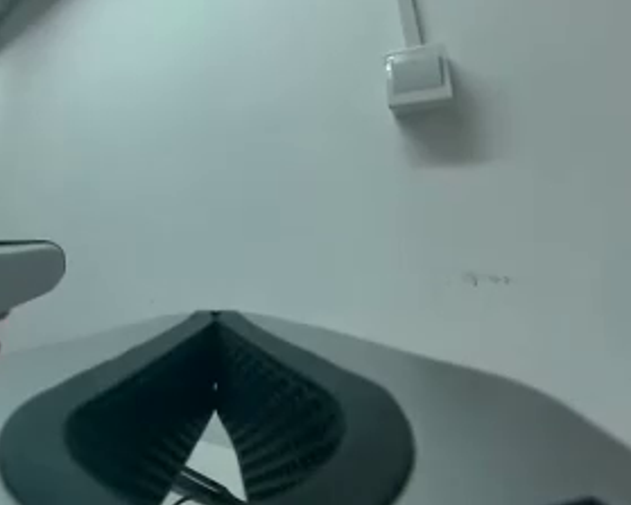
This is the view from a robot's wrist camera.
- The spot at pixel (200, 87) — depth (inches)?
- 23.9 in
- How far is the spot at pixel (338, 300) to the spot at pixel (116, 127) (inches)?
- 26.3 in
- What's the z-distance of the spot at pixel (304, 322) from the camera (inches)?
- 21.1 in
- What's the range from the camera to the spot at pixel (288, 141) (inches)?
- 21.2 in
- Who's farther from the camera here, the spot at pixel (505, 125) or the spot at pixel (116, 127)?
- The spot at pixel (116, 127)
- How long would a straight line from the spot at pixel (200, 87) to the spot at pixel (288, 141) be (inches)?
- 9.8 in
- depth from camera for the spot at pixel (430, 21)
Measure in inches.
- 17.4 in
